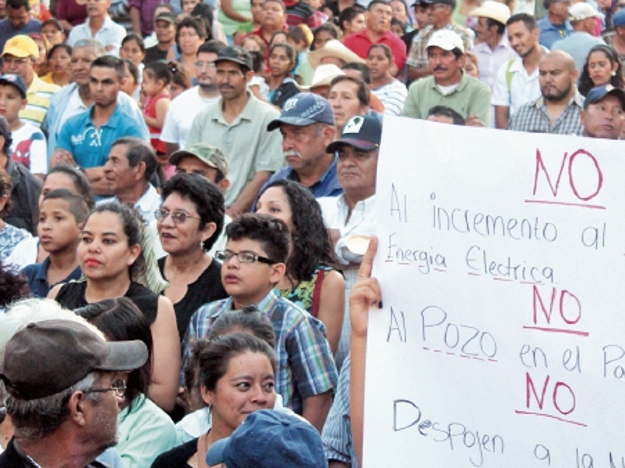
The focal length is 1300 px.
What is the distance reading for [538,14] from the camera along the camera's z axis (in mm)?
18277

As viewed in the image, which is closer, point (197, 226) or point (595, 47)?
point (197, 226)

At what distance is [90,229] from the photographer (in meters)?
5.68

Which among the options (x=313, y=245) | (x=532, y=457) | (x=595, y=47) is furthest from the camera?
(x=595, y=47)

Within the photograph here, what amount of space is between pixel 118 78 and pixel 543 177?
6527 mm

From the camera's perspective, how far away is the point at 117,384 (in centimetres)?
314

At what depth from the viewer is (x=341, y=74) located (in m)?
9.43

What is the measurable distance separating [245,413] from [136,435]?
453 mm

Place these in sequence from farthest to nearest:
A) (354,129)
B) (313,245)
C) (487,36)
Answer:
(487,36) → (354,129) → (313,245)

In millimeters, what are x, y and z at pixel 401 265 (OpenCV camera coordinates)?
(220, 77, 3213)

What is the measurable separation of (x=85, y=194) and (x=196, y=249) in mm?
1092

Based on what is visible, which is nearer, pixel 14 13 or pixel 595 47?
pixel 595 47

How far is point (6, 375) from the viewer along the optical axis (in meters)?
2.97

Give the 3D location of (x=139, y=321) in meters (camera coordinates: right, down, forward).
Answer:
(-0.61, 0.31, 4.56)

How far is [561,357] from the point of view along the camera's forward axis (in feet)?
9.90

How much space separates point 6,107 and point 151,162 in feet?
8.03

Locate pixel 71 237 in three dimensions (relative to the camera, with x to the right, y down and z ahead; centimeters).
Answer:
(-119, 2, 643)

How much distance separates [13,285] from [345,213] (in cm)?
258

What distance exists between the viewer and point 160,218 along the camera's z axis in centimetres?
623

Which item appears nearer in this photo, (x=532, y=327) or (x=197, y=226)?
(x=532, y=327)

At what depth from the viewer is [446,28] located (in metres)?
12.9

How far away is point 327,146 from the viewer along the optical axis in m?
7.23

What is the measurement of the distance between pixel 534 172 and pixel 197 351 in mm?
1771
